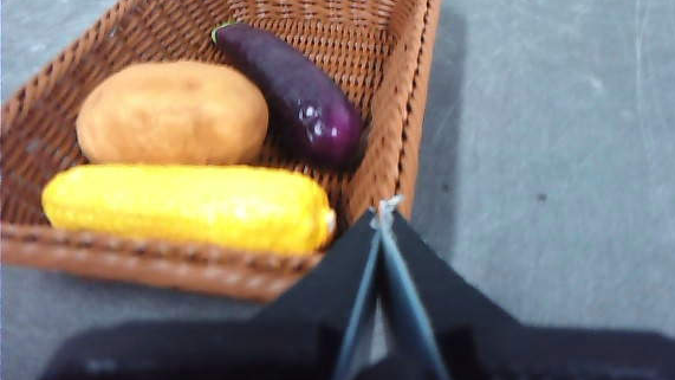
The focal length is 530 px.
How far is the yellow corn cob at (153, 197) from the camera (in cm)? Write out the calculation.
Real size: about 12.7 cm
Opposite edges: (45, 187), (334, 216)
Size in pixels = sqrt((334 - 45)^2 + (216 - 187)^2) = 290 px
Depth = focal length * real size / size in pixels = 530 * 12.7 / 290 = 23.2 cm
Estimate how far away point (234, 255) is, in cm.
18.3
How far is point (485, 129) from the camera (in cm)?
33.3
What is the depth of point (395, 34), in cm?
39.1
